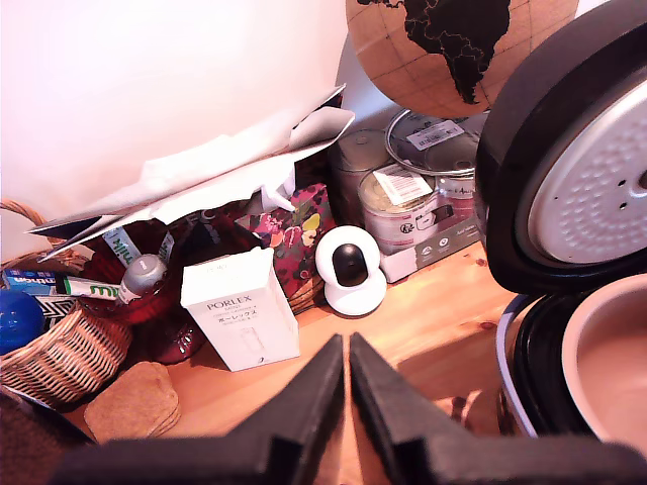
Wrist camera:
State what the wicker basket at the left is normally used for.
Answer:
holding small items
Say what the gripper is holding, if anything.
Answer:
nothing
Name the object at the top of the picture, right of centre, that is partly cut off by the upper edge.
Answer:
a globe
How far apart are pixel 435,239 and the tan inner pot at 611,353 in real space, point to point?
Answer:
0.271 m
